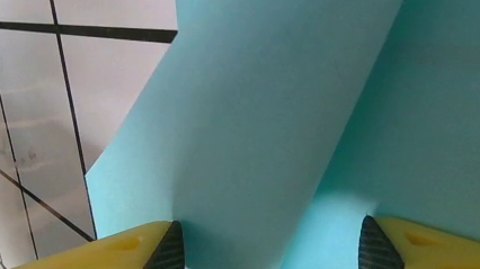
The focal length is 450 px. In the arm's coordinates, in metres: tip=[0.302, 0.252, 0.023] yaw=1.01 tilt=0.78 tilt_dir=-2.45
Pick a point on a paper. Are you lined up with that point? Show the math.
Paper: at (467, 86)
Going straight down, the gripper lands at: (280, 237)
Error right in the picture ≈ 0.032 m
Error up in the picture ≈ 0.035 m
Picture right, in the arm's axes = (cos(yaw), sin(yaw)) = (cos(1.01), sin(1.01)) = (0.532, 0.847)
Picture up, in the arm's axes = (-sin(yaw), cos(yaw)) = (-0.847, 0.532)
Move = error right · picture right + error up · picture up = 0.032 · (0.532, 0.847) + 0.035 · (-0.847, 0.532) = (-0.013, 0.046) m
New position = tip + move = (0.302, 0.252) + (-0.013, 0.046) = (0.289, 0.298) m
Distance to move = √((-0.013)² + 0.046²) = 0.048 m
Lined up (within 0.02 m)? 0.048 ≥ 0.02, so no
